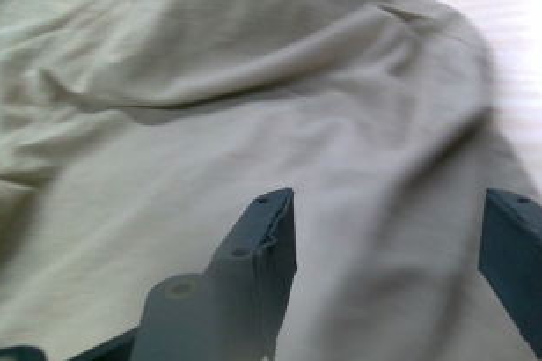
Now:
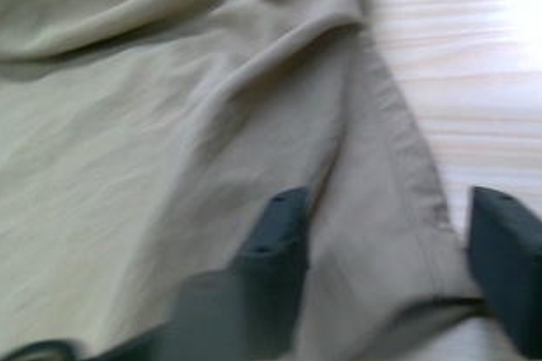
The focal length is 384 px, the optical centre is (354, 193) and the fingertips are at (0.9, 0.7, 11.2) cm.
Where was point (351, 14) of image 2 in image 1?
[485, 103]
